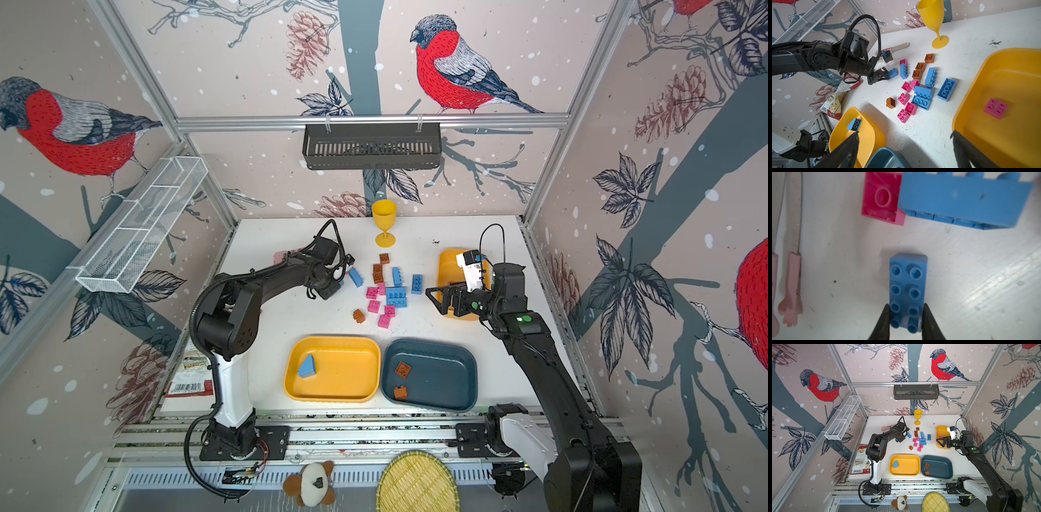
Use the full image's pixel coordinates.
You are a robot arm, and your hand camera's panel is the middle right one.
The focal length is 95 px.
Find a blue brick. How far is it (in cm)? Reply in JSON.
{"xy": [908, 282], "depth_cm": 7.9}
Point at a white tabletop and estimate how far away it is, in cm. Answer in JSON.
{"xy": [983, 274], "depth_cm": 8.2}
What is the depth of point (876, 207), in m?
0.081
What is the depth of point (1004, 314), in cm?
8.3
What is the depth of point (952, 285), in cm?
9.1
